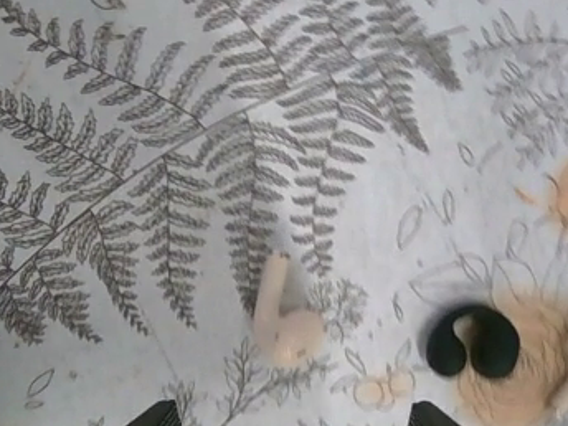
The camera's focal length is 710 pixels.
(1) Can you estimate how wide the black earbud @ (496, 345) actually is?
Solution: 1.7 cm
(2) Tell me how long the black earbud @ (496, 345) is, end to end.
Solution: 2.6 cm
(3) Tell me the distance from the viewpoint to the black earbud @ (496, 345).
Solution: 20.5 cm
